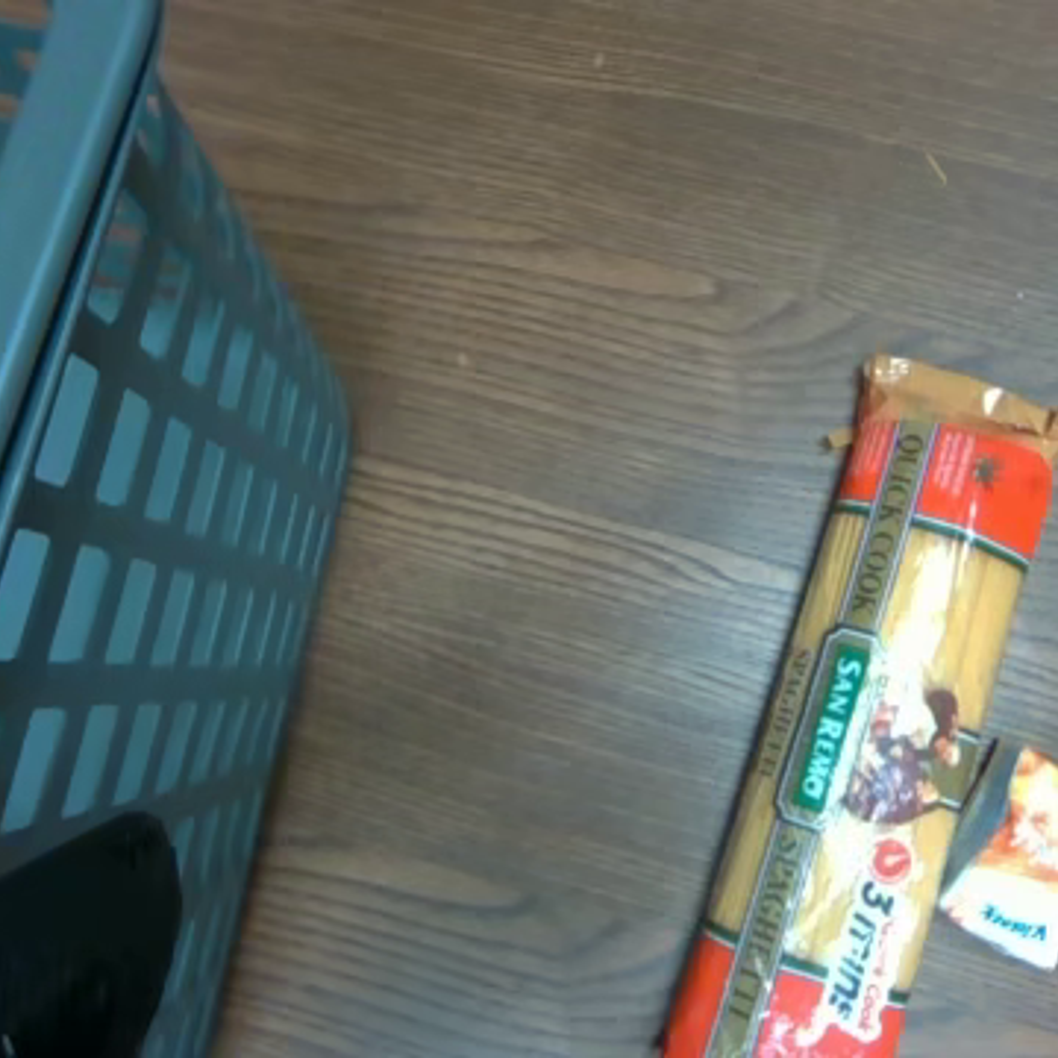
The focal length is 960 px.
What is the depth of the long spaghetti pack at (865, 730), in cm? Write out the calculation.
True size ≈ 8.5 cm
Edges: (772, 702), (977, 765)
Size in pixels = √((977 - 772)² + (765 - 702)²) = 214 px
Depth = focal length × true size / size in pixels = 960 × 8.5 / 214 = 38.1 cm
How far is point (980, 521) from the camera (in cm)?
38.7
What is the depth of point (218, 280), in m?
0.26
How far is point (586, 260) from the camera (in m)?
0.44
